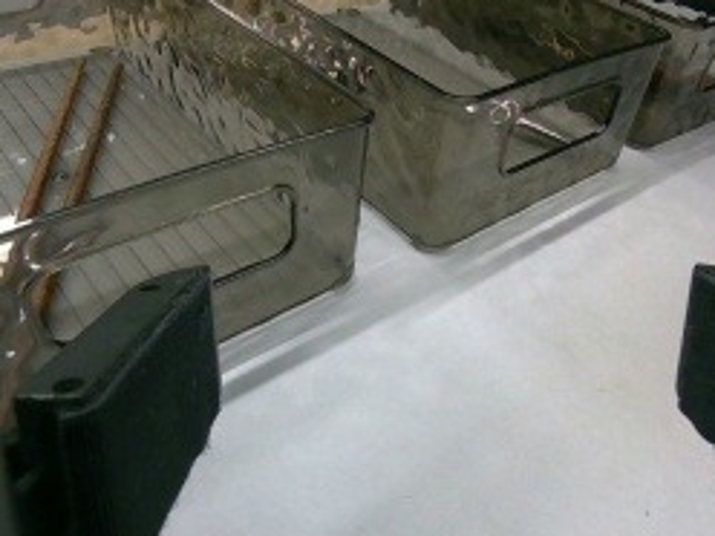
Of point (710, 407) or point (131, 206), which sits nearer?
point (710, 407)

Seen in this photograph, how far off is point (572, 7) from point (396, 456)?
0.878 feet

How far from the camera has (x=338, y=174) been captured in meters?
0.22

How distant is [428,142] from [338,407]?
0.11m

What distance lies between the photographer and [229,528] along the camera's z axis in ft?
0.59

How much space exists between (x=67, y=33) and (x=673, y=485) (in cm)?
39.2

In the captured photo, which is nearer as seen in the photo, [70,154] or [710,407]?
[710,407]

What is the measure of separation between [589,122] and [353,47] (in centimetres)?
16.1

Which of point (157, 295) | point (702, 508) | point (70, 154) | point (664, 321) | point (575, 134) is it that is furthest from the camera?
point (575, 134)

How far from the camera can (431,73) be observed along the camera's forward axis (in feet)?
1.36

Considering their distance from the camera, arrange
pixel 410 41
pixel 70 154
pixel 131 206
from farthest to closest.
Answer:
pixel 410 41 > pixel 70 154 > pixel 131 206

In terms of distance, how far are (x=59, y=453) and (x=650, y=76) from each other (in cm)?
31.9

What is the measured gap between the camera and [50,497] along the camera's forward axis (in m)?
0.07

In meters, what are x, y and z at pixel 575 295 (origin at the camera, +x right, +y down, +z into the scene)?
(0.094, 0.012, 0.264)

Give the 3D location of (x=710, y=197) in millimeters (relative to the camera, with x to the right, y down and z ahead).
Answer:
(195, -39, 330)

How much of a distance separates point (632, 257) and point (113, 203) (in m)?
0.23

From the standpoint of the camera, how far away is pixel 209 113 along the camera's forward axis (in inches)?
12.51

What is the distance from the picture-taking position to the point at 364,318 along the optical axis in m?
0.25

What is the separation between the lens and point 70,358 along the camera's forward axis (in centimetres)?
7.2

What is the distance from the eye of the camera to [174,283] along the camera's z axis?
9.4 centimetres

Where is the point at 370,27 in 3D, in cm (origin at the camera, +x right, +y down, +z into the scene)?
(1.0, -18.2, 47.0)

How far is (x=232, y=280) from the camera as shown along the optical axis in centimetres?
21.4

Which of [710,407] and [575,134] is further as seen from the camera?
[575,134]
